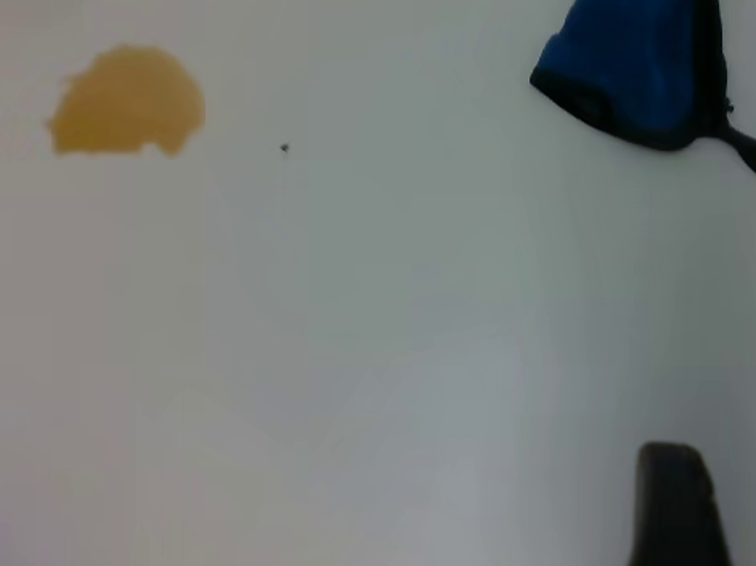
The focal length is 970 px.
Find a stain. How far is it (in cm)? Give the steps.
Position in the image: (130, 101)
Edges: (58, 99), (204, 99)
Span in pixels = 204 - 58 = 146 px
Real span ≈ 8.2 cm
Depth = focal length · real span / span in pixels = 970 · 8.2 / 146 = 54.5 cm
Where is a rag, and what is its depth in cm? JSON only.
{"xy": [639, 42], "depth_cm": 51.9}
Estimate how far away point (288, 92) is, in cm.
54.5
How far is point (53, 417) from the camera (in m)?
0.50
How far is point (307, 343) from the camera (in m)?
0.51
